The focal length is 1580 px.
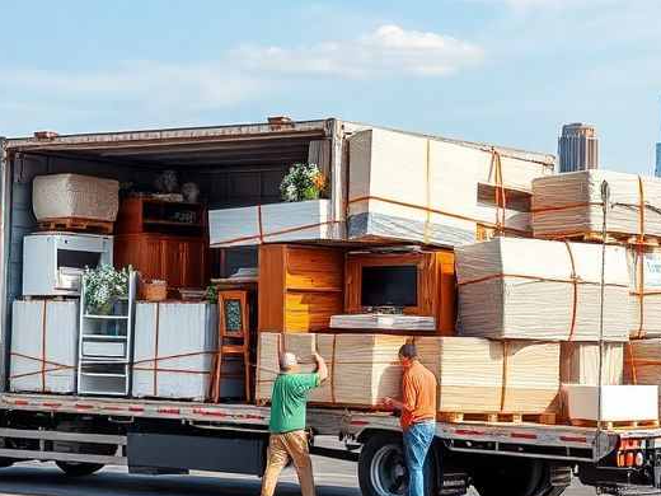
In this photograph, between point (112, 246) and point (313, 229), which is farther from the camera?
point (112, 246)

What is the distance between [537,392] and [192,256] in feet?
18.8

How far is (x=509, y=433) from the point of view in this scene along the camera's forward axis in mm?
14332

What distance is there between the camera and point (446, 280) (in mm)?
15825

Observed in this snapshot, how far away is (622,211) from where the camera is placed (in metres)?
16.0

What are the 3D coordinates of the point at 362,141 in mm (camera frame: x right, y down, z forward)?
(319, -1046, 15556)

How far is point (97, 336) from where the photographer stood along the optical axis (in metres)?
18.0

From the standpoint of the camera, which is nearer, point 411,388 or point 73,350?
point 411,388

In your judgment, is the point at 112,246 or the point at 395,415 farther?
the point at 112,246

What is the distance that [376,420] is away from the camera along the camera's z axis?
50.0ft

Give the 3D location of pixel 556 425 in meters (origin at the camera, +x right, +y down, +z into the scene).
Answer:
(2.21, 1.74, 15.42)

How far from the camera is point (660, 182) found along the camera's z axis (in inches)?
650

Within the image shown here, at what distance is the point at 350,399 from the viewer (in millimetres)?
15493

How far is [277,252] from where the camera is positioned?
16114 mm

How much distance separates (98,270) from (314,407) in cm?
378

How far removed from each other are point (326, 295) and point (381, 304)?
0.62 m

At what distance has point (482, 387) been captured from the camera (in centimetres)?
1504

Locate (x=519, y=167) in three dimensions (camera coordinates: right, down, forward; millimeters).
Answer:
(2017, -862, 16854)

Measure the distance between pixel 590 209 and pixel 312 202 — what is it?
9.15ft

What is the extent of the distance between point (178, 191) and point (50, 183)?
187 cm

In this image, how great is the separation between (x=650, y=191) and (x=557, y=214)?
3.31 feet
